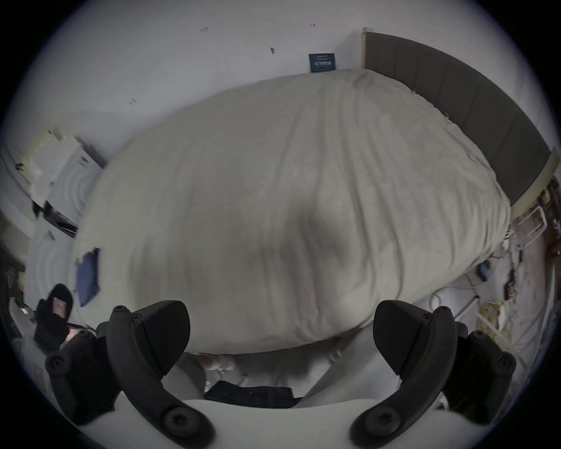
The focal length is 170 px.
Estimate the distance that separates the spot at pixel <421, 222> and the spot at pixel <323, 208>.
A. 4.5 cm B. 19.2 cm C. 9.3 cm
B
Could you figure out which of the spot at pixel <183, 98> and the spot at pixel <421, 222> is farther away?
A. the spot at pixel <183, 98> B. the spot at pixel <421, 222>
A
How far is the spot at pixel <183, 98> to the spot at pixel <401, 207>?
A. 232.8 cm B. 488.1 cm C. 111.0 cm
C
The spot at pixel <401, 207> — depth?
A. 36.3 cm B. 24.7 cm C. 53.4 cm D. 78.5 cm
B
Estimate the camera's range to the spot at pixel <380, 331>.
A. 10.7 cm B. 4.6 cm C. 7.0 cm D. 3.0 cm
C
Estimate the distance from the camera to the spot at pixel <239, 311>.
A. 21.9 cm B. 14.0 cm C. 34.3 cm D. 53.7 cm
A
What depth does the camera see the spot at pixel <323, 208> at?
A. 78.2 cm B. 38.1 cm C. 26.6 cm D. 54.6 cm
C
